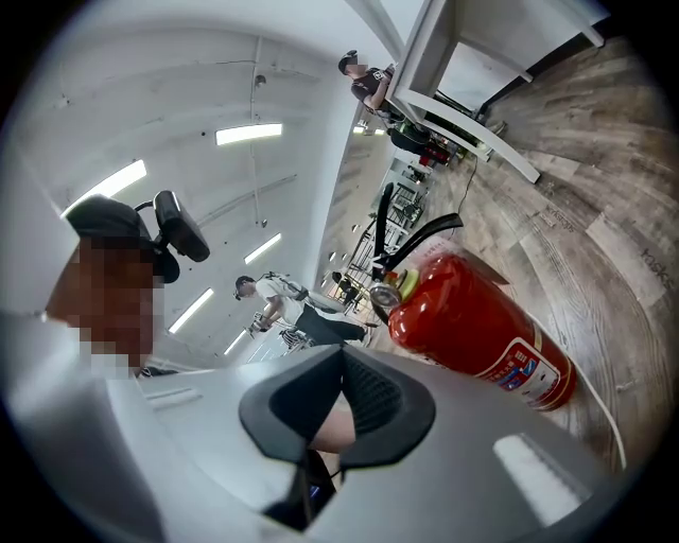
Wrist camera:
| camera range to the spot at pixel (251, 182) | 2.88 m |
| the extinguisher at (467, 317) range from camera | 0.12 m |
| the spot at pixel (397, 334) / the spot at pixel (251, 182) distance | 3.84 m |
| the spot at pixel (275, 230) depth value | 4.54 m |
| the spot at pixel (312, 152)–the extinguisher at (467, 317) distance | 4.21 m |
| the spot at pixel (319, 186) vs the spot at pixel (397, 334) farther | the spot at pixel (319, 186) |
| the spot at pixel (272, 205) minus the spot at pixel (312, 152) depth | 0.59 m |
